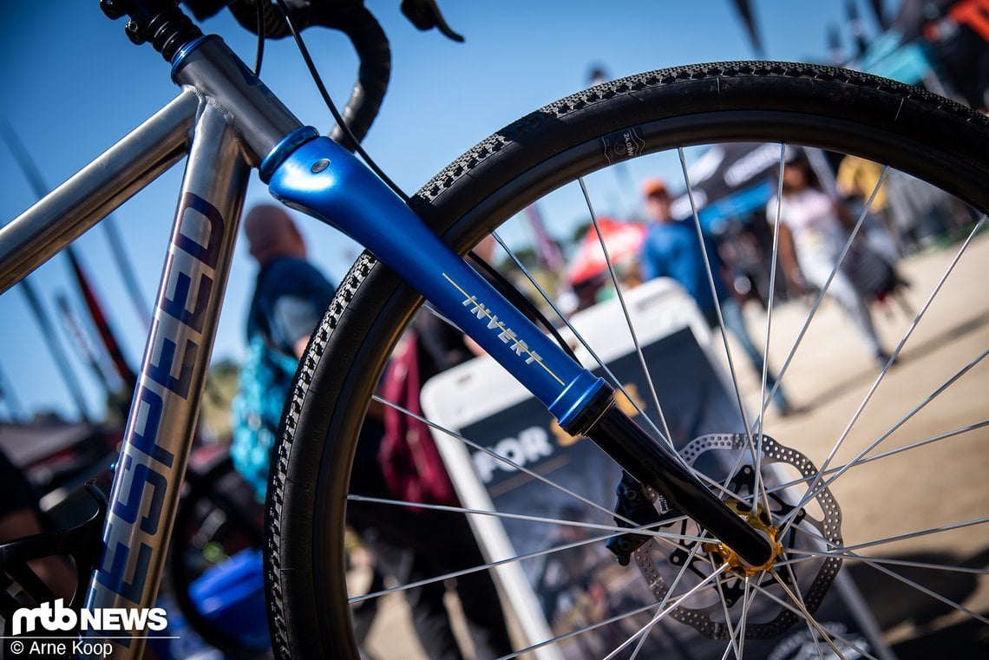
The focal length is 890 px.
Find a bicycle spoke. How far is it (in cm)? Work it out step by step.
Pixel: (768, 326)
Edge pixels: (768, 510), (782, 142)
Apparent size = sqrt((782 - 768)^2 + (510 - 142)^2) = 368 px
Physical size ≈ 27.8 cm
Depth = focal length * physical size / apparent size = 890 * 27.8 / 368 = 67.2 cm
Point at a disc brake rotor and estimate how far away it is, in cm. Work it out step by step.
Pixel: (769, 520)
Edge pixels: (698, 630), (801, 454)
Apparent size = sqrt((801 - 698)^2 + (630 - 454)^2) = 204 px
Physical size ≈ 16.1 cm
Depth = focal length * physical size / apparent size = 890 * 16.1 / 204 = 70.2 cm
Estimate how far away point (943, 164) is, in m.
0.627
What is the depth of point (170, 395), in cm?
64.3
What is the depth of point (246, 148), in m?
0.661
